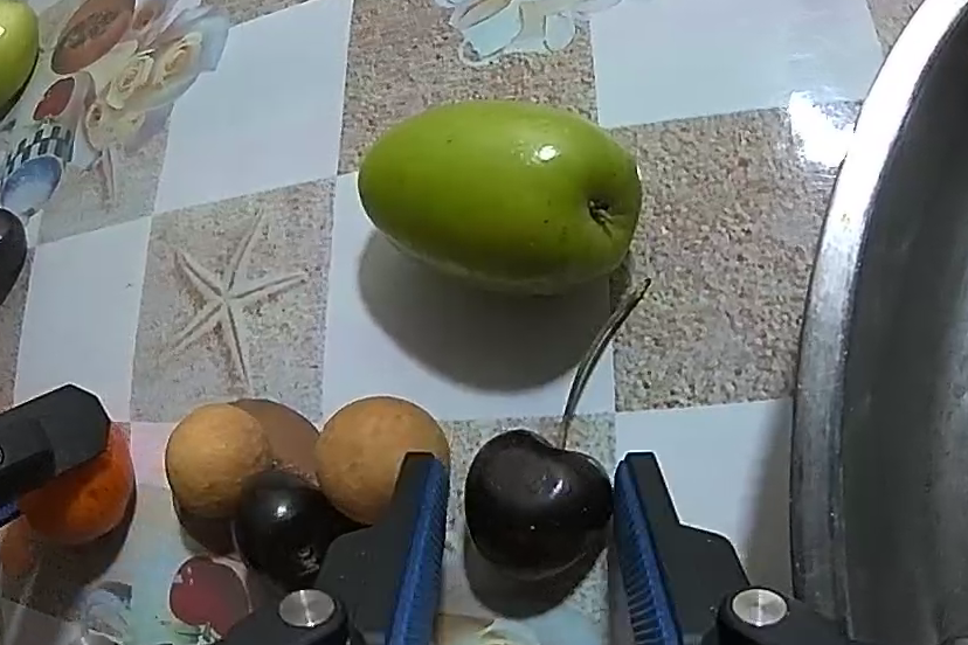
[request] Suppose the image is mirrored top-to-bottom; is the big green fruit near (499, 198) then positioned higher in it than the dark cherry near (538, 501)?
[reply] No
[request] Trimming the image from the bottom edge upward, which of the dark cherry near (538, 501) or the big green fruit near (499, 198) stays visible longer?
[reply] The big green fruit
